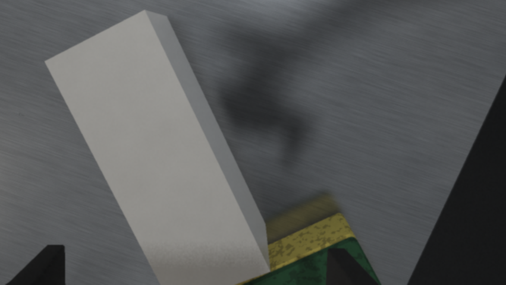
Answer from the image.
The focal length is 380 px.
- gripper-frame in-plane TCP move to the block seen at x=163, y=153 (meters; use signs: + is right and down): [-0.02, -0.04]
- the point at x=71, y=213 lateral displacement from the gripper axis (meters; count right as positive): -0.08
- range to the point at x=295, y=245 from gripper tips (meters): 0.09
